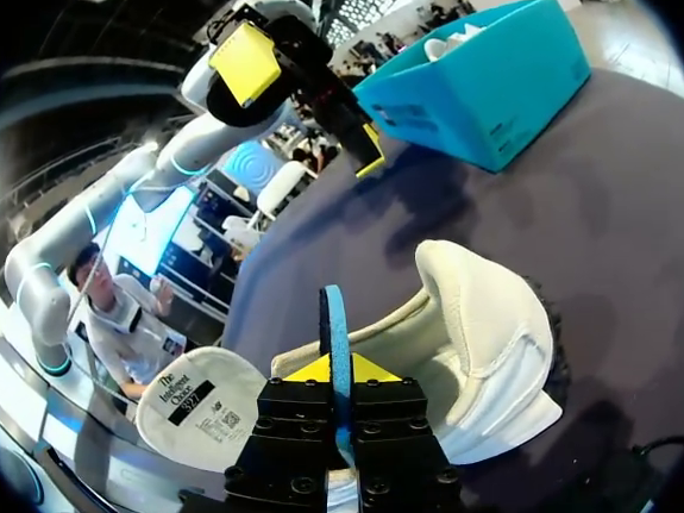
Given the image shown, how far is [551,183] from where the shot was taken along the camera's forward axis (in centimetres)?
16.6

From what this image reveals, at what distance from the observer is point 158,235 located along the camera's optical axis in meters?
1.756

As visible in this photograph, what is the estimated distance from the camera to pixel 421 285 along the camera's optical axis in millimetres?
230

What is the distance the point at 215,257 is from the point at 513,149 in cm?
334.2

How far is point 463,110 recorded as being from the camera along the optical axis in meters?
0.189

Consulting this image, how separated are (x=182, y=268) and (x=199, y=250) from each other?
0.643 metres

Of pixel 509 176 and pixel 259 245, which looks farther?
pixel 259 245

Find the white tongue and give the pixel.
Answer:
(202, 417)

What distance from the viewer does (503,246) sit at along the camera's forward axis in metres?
0.181

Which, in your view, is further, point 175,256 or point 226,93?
point 175,256

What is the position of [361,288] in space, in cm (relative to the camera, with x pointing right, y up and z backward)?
(2.2, -3.8, -29.4)

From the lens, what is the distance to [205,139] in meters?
0.357

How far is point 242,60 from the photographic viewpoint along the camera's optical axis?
7.5cm

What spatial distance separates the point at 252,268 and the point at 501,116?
728 millimetres

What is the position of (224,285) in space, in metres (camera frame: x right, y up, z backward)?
(-1.510, -0.359, -2.951)

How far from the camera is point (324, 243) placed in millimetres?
446

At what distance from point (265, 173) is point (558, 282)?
3.279 metres

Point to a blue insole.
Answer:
[333, 329]

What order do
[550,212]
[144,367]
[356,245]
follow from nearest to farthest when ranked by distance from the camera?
[550,212] → [356,245] → [144,367]
